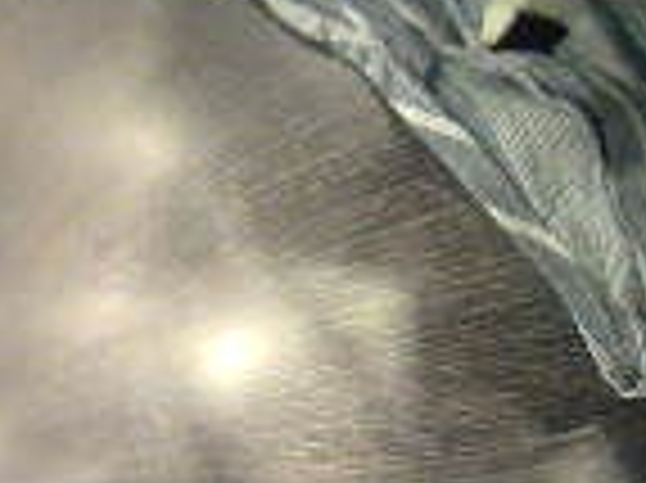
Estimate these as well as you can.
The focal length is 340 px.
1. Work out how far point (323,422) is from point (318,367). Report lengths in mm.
16 millimeters
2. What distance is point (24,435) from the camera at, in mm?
131 millimeters
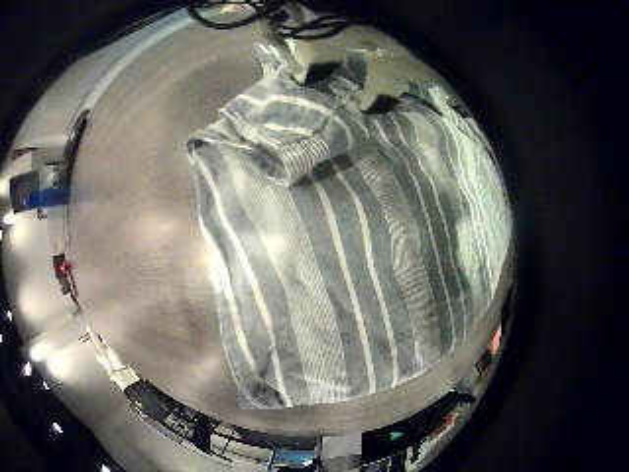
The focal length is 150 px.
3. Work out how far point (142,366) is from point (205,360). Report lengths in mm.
246 millimeters
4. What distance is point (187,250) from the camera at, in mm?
105 millimeters
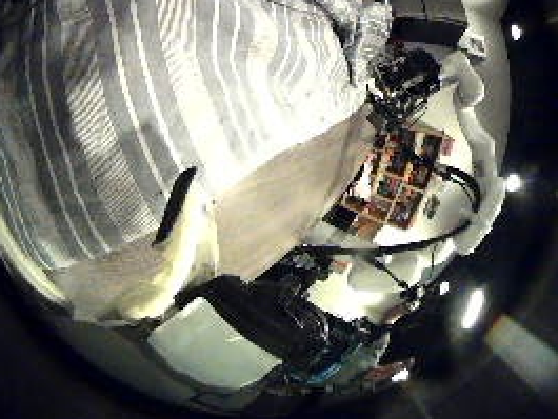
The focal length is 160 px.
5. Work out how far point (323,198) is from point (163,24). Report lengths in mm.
414 millimeters
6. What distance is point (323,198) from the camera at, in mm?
400 millimeters
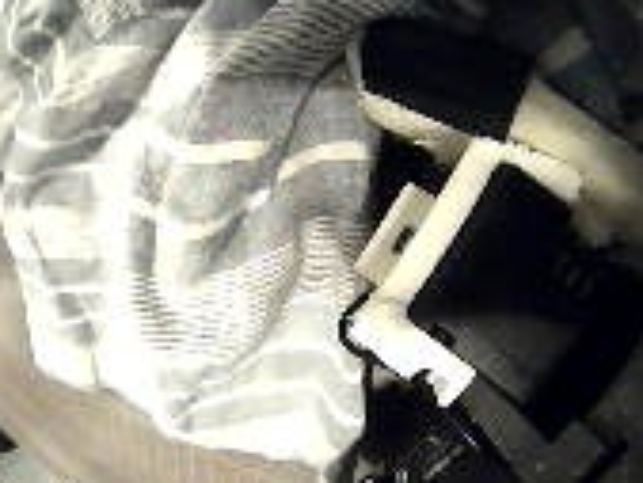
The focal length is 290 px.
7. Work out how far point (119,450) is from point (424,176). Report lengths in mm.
201 millimeters
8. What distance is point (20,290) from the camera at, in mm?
121 millimeters
